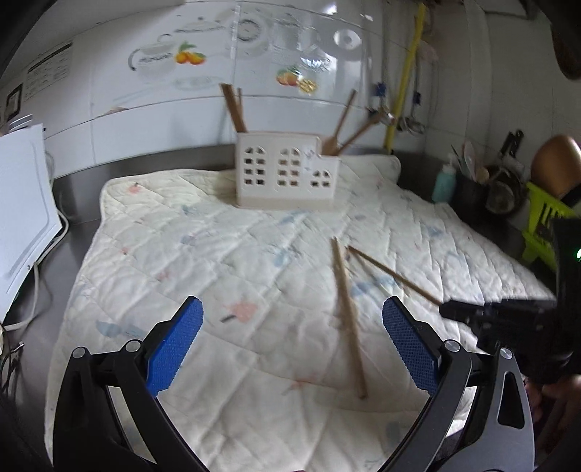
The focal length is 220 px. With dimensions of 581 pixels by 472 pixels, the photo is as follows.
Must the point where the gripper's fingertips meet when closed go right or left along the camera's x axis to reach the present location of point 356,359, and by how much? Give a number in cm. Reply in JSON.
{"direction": "right", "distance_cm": 5.6}

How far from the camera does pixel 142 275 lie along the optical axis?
0.233m

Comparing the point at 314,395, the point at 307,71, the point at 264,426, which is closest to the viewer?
the point at 264,426

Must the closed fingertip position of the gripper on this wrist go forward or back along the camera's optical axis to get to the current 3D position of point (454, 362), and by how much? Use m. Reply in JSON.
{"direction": "back", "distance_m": 0.079}

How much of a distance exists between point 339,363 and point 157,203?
1.414ft

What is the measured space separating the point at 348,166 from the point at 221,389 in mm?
543

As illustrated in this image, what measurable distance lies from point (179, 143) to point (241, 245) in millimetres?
286

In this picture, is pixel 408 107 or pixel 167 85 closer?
pixel 167 85

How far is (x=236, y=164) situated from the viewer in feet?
1.258

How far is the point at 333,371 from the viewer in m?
0.159

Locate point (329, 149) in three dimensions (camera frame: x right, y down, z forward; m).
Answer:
(0.073, -0.171, 0.422)

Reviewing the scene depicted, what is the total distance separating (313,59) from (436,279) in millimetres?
519

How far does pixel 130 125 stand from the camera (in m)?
0.335

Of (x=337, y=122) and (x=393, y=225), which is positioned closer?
(x=393, y=225)

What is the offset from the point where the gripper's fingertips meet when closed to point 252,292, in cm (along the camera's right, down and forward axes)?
(-4.3, 2.7, 10.2)

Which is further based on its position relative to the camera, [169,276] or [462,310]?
[169,276]

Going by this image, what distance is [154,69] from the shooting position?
0.296 meters

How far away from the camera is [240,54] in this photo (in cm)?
35.0

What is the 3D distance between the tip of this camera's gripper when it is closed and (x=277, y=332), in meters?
0.083

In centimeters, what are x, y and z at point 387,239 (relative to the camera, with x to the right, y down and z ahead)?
(15.8, 0.8, 34.9)

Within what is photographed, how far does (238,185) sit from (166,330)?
359mm

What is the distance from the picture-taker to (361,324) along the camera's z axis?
0.665 ft

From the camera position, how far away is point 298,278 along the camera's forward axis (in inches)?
10.14

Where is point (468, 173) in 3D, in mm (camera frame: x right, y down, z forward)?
(502, -176, 478)

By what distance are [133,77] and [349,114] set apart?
53.1 cm

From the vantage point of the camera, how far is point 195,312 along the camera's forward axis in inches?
3.90

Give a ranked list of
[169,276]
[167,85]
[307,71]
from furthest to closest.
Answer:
[307,71] > [167,85] > [169,276]
